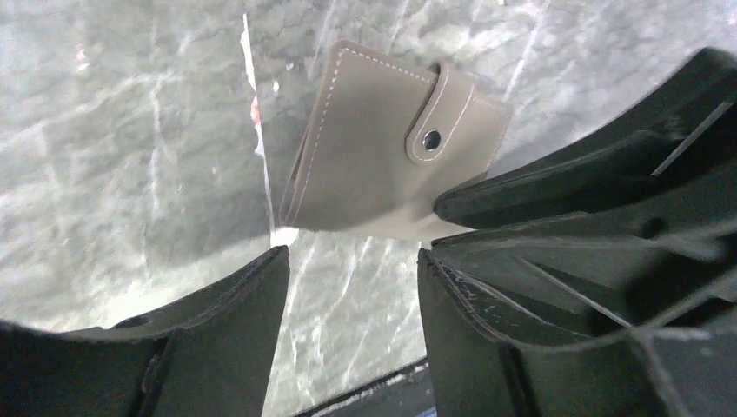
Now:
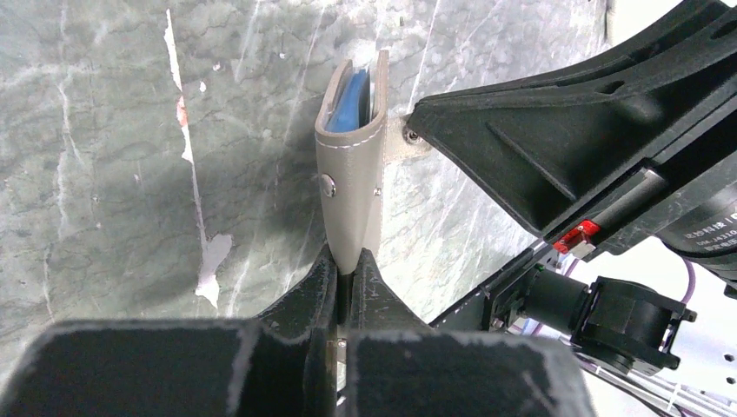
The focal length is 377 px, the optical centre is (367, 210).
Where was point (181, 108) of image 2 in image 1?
[255, 107]
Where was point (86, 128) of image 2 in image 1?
[173, 128]
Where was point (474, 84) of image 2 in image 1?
[597, 69]
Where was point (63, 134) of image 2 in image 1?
[154, 134]
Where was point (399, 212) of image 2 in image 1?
hidden
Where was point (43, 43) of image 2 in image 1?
[138, 56]
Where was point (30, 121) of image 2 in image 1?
[130, 123]
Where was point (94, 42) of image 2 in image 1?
[179, 51]
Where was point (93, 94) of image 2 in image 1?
[178, 98]
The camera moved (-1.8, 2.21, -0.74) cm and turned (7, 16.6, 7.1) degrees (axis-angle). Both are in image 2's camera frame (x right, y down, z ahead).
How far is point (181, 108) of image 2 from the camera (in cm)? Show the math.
In image 1: (255, 107)
Lens distortion: small
Without the rotation = (255, 107) rotated by (-7, -16.6, -7.1) degrees = (115, 168)
Shift in x = 115 − 181 = -66 px
Pixels from centre = 115 − 367 = -252 px
Depth = (focal length × move right − pixels from centre × move ahead) ÷ shift = (377 × (-1.8) − (-252) × (-0.74)) ÷ (-66) = (-678.6 − 186.48) ÷ (-66) = -865.08 ÷ (-66) = 13.1 cm
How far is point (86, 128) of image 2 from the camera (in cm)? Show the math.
In image 1: (173, 128)
Lens distortion: small
Without the rotation = (173, 128) rotated by (-7, -16.6, -7.1) degrees = (2, 199)
Shift in x = 2 − 86 = -84 px
Pixels from centre = 2 − 367 = -365 px
Depth = (focal length × move right − pixels from centre × move ahead) ÷ shift = (377 × (-1.8) − (-365) × (-0.74)) ÷ (-84) = (-678.6 − 270.1) ÷ (-84) = -948.7 ÷ (-84) = 11.3 cm
